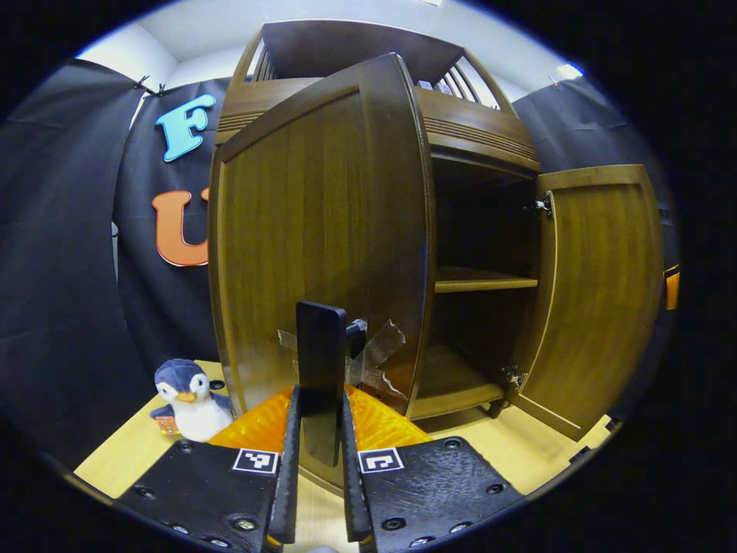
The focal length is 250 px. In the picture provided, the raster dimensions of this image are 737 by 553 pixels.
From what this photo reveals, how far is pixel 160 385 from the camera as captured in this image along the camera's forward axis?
24.4 centimetres

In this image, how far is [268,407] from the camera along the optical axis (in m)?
0.100

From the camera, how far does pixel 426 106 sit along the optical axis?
0.908ft

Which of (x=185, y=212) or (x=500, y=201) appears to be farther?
(x=185, y=212)

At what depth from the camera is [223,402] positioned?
0.351 metres

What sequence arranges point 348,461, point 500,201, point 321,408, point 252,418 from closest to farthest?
point 348,461 → point 252,418 → point 321,408 → point 500,201

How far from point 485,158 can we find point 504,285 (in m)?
0.217

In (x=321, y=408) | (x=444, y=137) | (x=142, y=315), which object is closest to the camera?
(x=321, y=408)

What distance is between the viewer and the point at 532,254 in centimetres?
37.3

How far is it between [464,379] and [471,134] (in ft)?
1.794

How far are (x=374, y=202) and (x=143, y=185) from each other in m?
0.884

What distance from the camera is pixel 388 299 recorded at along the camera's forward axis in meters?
0.137

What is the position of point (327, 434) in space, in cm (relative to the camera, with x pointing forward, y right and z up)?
(11.3, -1.9, -10.3)

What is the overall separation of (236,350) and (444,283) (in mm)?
291

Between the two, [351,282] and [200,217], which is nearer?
[351,282]

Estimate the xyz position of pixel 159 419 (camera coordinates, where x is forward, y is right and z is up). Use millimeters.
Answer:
(235, -344, -290)

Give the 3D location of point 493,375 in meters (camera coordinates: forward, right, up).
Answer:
(0.469, 0.296, -0.249)

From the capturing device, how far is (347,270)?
0.491ft

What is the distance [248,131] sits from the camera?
192 millimetres

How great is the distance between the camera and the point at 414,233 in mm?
125

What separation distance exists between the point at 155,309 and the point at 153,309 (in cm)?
1.3

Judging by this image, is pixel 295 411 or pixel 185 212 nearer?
pixel 295 411

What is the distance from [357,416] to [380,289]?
7.8cm
